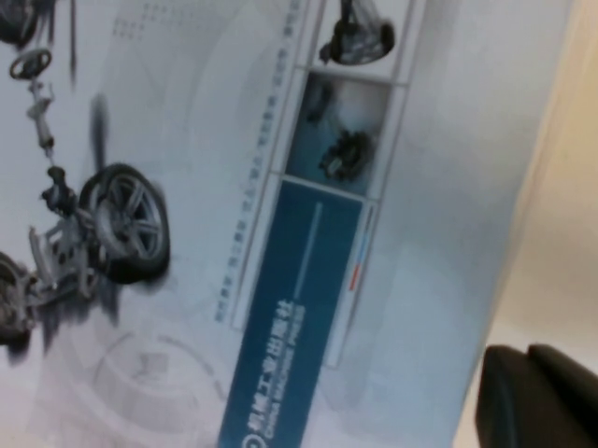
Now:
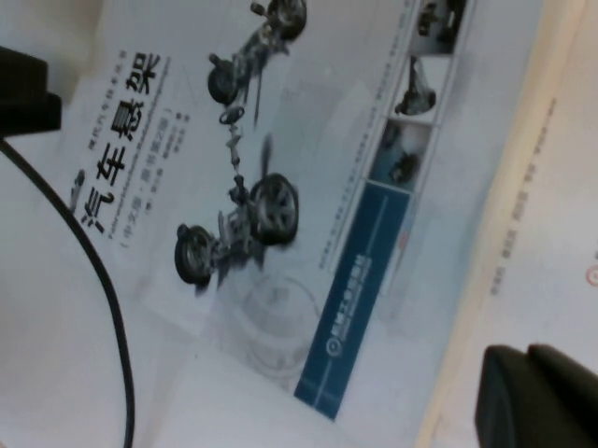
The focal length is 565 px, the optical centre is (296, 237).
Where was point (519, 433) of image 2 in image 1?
on the gripper
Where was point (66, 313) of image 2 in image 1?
out of view
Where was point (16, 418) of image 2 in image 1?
out of view
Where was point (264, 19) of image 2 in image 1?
out of view
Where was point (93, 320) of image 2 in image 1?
out of view
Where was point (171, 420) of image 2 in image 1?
out of view
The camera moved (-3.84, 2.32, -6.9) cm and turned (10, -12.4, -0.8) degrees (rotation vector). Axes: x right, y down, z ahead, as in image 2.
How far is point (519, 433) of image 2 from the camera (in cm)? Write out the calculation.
Match in image 1: it moves with the camera, so can't triangulate
Estimated depth ≈ 8.5 cm
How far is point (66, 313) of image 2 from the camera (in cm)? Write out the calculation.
Match in image 1: out of view, so can't triangulate
Estimated depth ≈ 36.5 cm
